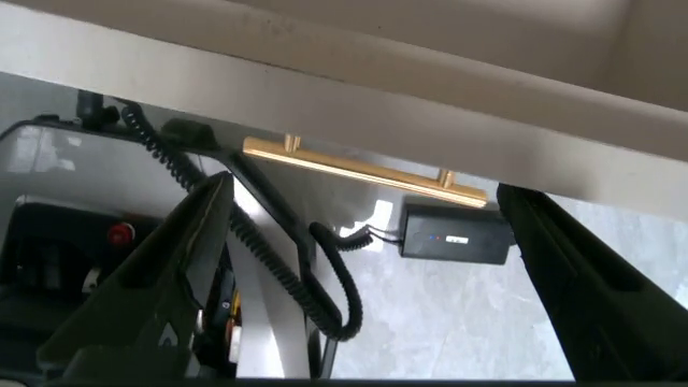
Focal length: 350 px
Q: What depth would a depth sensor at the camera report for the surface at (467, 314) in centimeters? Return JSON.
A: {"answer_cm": 80.2}
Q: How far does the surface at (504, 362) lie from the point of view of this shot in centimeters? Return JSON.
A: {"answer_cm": 85.3}
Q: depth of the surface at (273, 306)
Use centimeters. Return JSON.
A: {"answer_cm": 48.2}
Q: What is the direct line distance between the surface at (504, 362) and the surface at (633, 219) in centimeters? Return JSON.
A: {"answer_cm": 43.7}
